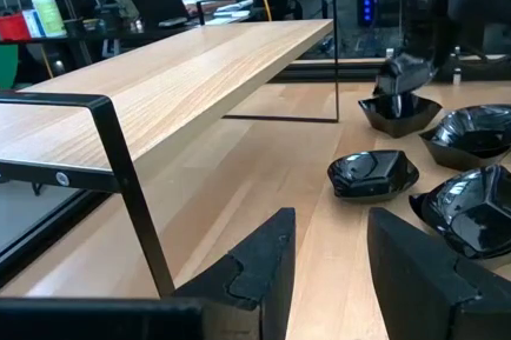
Only counting the approach direction, the glossy square plate at (479, 132) is forward of the fingertip plane by 30.3 centimetres.
Centering the tool tip on the glossy square plate at (479, 132) calls for a sideways translation of 18.5 centimetres right.
